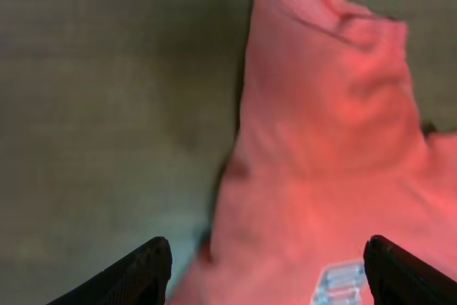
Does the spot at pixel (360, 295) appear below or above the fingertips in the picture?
Below.
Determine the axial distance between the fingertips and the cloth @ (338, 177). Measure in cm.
14.1 centimeters.
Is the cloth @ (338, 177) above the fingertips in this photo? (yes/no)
Yes.
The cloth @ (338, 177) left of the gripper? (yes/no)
No.
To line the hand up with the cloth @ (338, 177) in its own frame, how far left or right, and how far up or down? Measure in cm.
Right 6.3 centimeters and down 5.5 centimeters.
